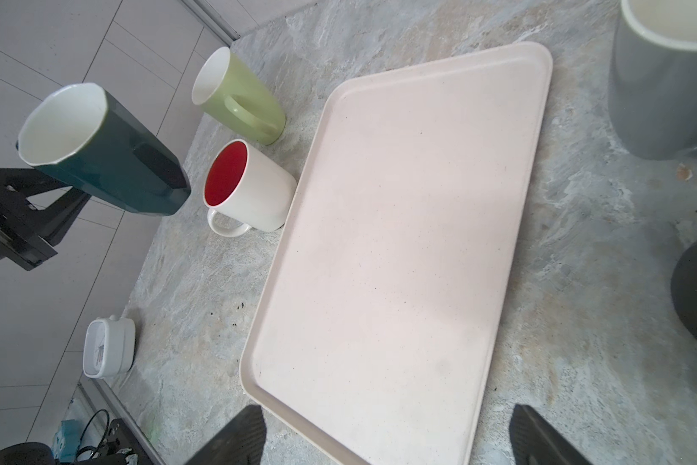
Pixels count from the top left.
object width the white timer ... 9.1 centimetres
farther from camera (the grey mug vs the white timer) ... the white timer
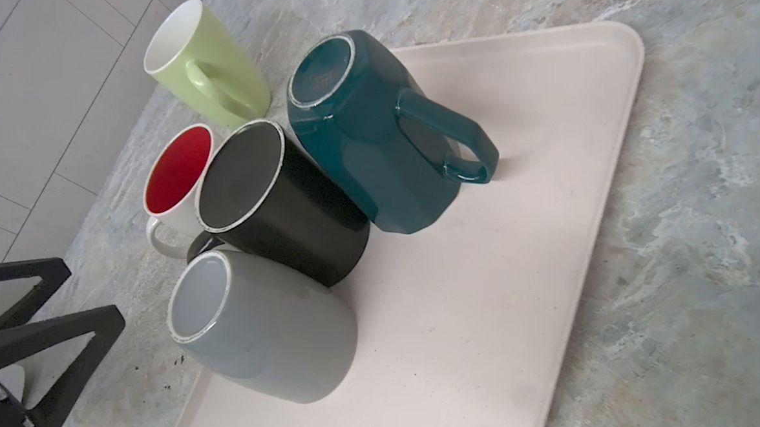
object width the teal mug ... 7.6 centimetres
